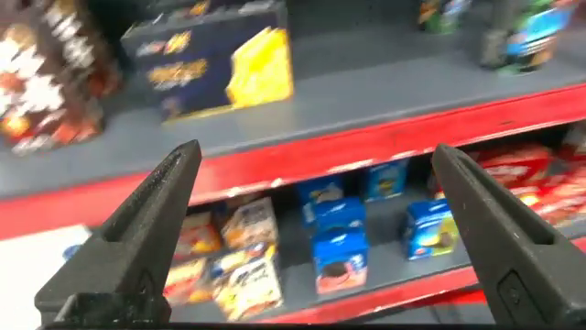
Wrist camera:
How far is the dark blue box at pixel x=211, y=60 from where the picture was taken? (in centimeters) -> 31.8 centimeters
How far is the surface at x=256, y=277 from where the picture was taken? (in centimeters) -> 50.8 centimeters
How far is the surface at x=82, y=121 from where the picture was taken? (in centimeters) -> 32.9 centimeters
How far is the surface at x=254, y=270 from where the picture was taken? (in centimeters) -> 49.6 centimeters
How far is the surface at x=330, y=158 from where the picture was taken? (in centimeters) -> 32.0 centimeters
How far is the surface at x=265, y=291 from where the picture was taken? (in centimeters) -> 53.9 centimeters
